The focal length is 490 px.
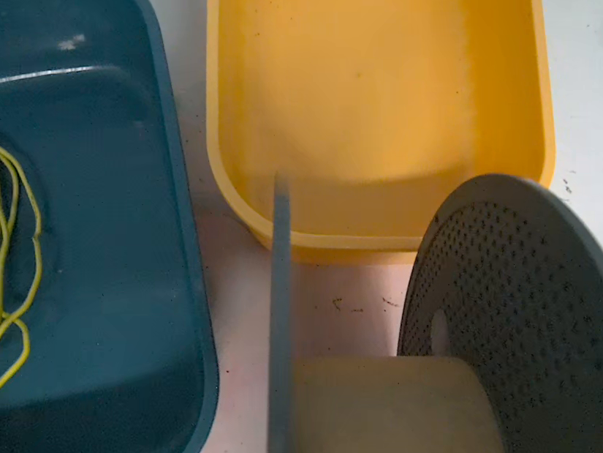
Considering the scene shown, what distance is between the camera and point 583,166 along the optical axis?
0.315 meters

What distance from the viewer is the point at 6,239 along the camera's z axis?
0.266 m

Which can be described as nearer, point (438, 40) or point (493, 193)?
point (493, 193)

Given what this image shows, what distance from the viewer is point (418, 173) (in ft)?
1.000

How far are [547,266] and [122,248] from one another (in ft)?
0.760

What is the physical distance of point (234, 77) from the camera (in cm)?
28.5

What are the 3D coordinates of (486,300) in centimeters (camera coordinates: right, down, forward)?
(5.4, 2.1, 14.1)

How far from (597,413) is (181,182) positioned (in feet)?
0.602

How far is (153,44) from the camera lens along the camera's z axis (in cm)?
24.9

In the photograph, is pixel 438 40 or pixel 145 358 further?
pixel 438 40

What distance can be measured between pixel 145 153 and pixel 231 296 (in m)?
0.093

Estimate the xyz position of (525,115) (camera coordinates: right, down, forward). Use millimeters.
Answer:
(115, -50, 262)

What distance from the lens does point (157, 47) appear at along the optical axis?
248 mm

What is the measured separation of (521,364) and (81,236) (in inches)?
9.63

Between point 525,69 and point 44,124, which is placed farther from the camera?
point 44,124

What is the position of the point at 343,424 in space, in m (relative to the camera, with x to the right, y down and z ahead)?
(0.011, 0.051, 0.127)

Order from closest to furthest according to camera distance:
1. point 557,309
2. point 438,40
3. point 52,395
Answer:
point 557,309 → point 52,395 → point 438,40

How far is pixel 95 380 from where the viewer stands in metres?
0.257

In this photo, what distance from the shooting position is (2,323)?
0.254 metres

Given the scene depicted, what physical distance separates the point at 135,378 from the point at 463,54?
26.9cm

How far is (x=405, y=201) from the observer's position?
29.9 cm

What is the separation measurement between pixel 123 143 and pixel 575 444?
275mm

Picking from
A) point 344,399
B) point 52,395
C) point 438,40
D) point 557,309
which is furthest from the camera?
point 438,40
